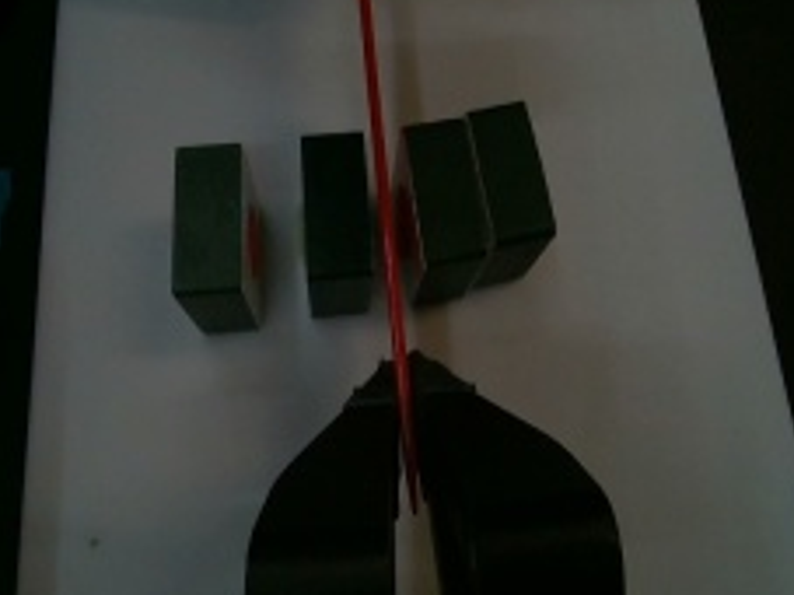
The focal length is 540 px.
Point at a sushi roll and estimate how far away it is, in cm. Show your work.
Position in the image: (337, 222)
Endpoints: (304, 226), (367, 224)
Size in the image = √((367 − 304)² + (226 − 224)²) = 63 px
Real size ≈ 1.7 cm
Distance = focal length × real size / size in the image = 540 × 1.7 / 63 = 14.6 cm
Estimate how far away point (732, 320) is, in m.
0.181
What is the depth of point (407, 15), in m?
0.207
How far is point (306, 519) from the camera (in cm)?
7.4
